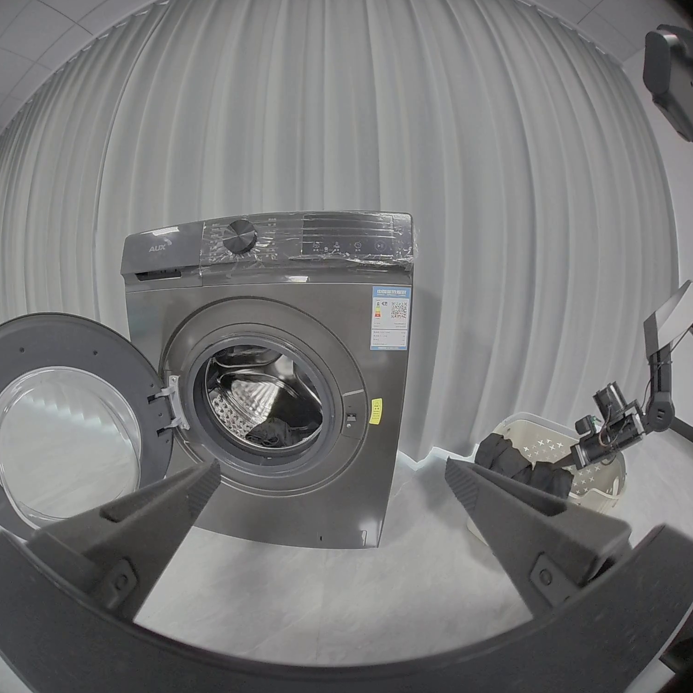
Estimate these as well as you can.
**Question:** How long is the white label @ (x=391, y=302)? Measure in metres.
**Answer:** 0.110

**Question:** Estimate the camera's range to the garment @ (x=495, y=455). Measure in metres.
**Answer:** 0.475

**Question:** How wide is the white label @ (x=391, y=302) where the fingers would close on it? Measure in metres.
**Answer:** 0.067

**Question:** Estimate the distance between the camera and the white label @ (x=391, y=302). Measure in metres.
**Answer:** 0.397

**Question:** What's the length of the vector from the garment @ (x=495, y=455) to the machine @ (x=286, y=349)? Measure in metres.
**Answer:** 0.551

